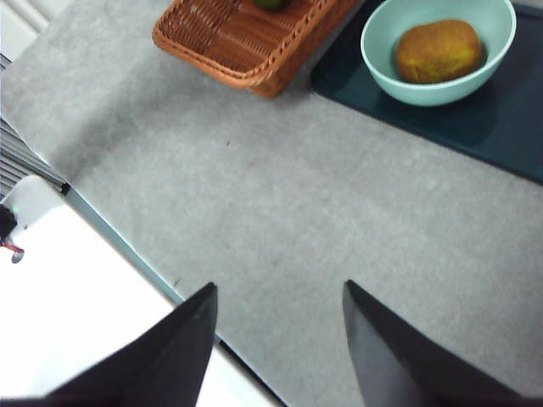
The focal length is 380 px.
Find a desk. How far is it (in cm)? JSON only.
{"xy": [339, 213], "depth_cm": 34.4}
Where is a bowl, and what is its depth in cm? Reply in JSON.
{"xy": [441, 92], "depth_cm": 30.5}
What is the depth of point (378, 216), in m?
0.331
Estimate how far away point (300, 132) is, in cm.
39.5
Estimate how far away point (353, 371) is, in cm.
29.0
